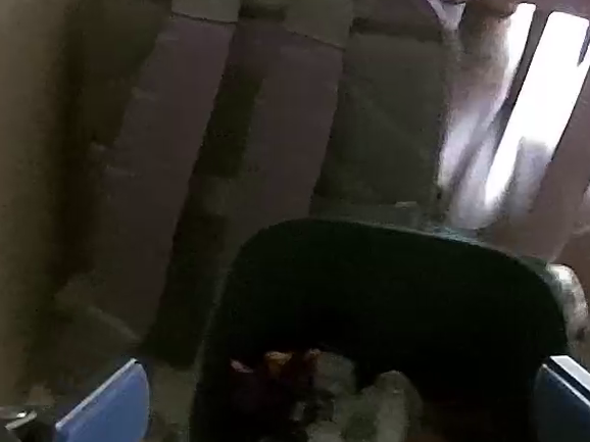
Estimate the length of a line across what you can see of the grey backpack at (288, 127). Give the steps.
True size ≈ 29.6 cm
Opposite edges: (77, 114), (442, 137)
Size in pixels = √((442 - 77)² + (137 - 114)²) = 366 px
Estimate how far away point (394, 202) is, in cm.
62.5
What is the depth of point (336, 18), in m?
0.546
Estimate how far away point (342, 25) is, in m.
0.547
